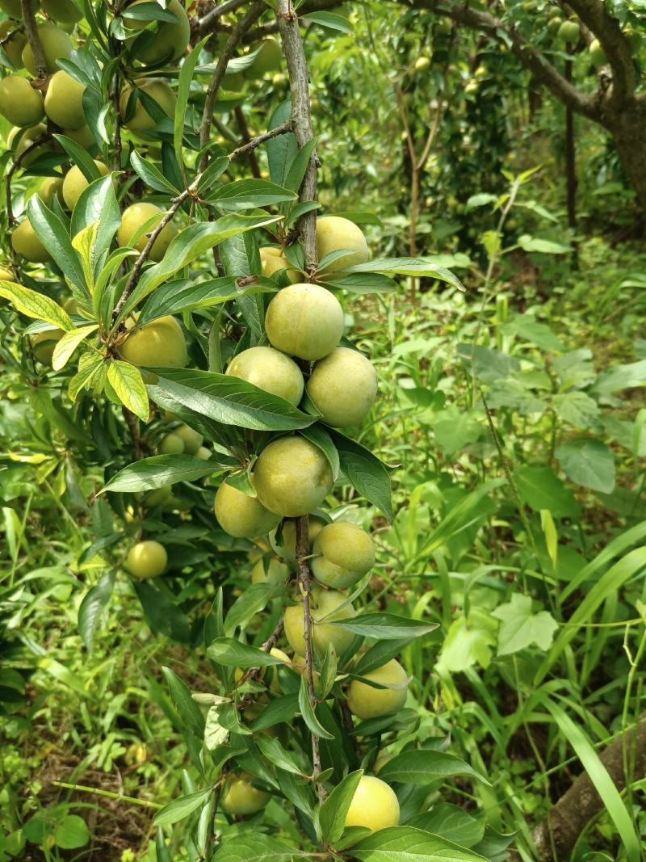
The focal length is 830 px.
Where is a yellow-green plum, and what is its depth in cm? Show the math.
Location: (343, 387)
Edges: (341, 426), (346, 347)
Span in pixels = √((346 - 341)² + (426 - 347)²) = 79 px
Actual span ≈ 4.4 cm
Distance from the camera = focal length × actual span / span in pixels = 830 × 4.4 / 79 = 46.2 cm
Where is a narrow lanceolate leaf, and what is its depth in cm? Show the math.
Location: (226, 399)
Edges: (152, 384), (312, 422)
Span in pixels = √((312 - 152)² + (422 - 384)²) = 164 px
Actual span ≈ 8.6 cm
Distance from the camera = focal length × actual span / span in pixels = 830 × 8.6 / 164 = 43.5 cm
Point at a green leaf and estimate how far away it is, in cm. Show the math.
Location: (158, 473)
Edges: (101, 489), (216, 464)
Span in pixels = √((216 - 101)² + (489 - 464)²) = 118 px
Actual span ≈ 6.6 cm
Distance from the camera = focal length × actual span / span in pixels = 830 × 6.6 / 118 = 46.4 cm
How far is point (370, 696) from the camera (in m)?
0.532
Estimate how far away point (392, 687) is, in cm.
52.6
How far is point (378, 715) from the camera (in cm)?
54.2
